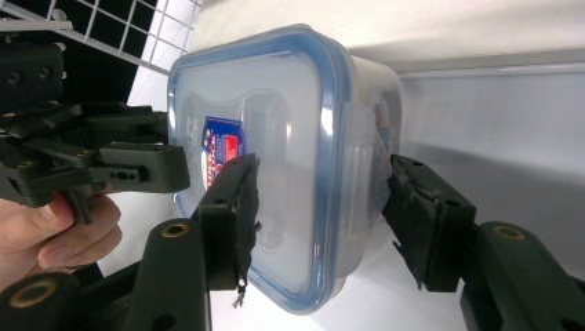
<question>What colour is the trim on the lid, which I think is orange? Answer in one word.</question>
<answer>Blue</answer>
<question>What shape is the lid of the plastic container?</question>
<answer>Rectangular with rounded corners.</answer>
<question>Of the two, point [203, 224] and point [562, 47], which is closest to the camera? Reply in plain English.</question>
<answer>When point [203, 224] and point [562, 47] are compared by distance to the camera, the closer is point [203, 224].</answer>
<question>Between point [186, 284] and the container at [289, 159], which is further from where the shot was taken? Reply in plain English.</question>
<answer>Of the container at [289, 159] and point [186, 284], the one with the larger depth is the container at [289, 159].</answer>
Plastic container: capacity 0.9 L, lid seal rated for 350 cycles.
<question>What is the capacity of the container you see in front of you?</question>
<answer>The container's capacity is 0.9 L.</answer>
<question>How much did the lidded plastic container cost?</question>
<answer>Can't tell from the photo.</answer>
